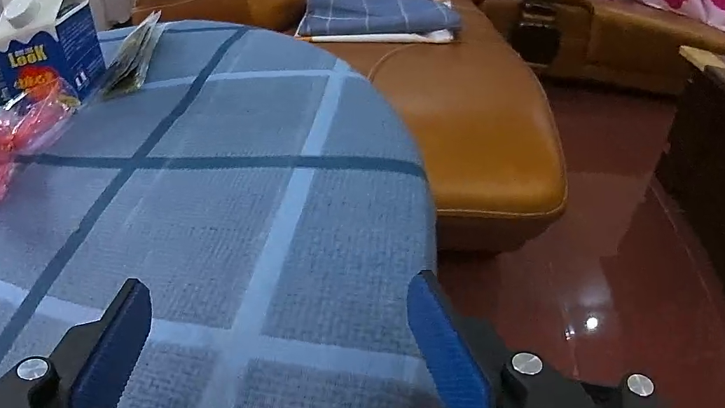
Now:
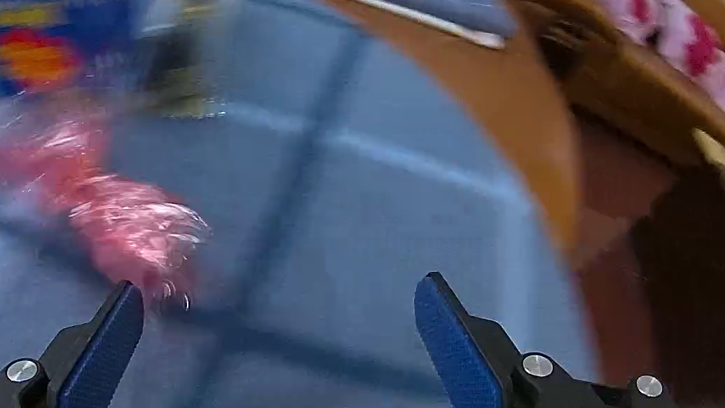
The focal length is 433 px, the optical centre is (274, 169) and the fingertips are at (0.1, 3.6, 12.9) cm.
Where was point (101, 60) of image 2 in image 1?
[80, 81]
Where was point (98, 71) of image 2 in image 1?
[75, 82]
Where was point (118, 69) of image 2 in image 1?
[91, 85]
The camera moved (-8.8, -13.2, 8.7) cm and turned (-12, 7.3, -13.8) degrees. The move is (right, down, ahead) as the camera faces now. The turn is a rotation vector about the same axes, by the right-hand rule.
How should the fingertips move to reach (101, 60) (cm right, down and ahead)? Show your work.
Same point in image 1: (80, 81)
Lens distortion: too large to triangulate
Depth ≈ 19.2 cm
Right of the camera ≈ -8.3 cm
Down from the camera ≈ -5.2 cm
Offset = (right, down, depth) − fingertips = (-8.3, -5.2, 19.2) − (0.1, 3.6, 12.9) = (-8.4, -8.8, 6.3) cm
Would the fingertips close on that exact spot? no
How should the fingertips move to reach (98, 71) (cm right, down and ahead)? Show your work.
Same point in image 1: (75, 82)
Lens distortion: too large to triangulate
Depth ≈ 19.1 cm
Right of the camera ≈ -8.4 cm
Down from the camera ≈ -4.7 cm
Offset = (right, down, depth) − fingertips = (-8.4, -4.7, 19.1) − (0.1, 3.6, 12.9) = (-8.5, -8.3, 6.2) cm
Would the fingertips close on that exact spot? no
